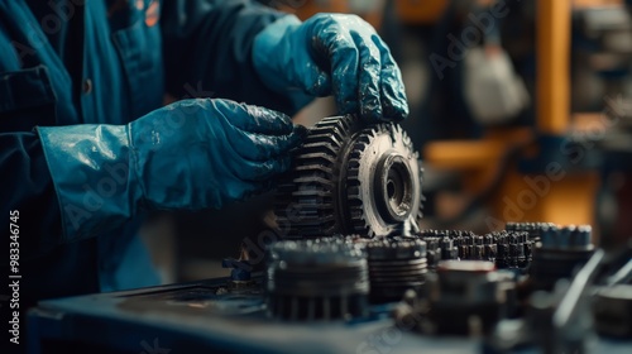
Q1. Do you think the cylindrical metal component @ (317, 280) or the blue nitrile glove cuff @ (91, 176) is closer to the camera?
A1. The cylindrical metal component

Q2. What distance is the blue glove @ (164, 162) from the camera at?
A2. 1.33 meters

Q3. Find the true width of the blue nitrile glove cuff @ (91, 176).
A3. 0.11 meters

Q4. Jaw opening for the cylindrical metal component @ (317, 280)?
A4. 0.09 meters

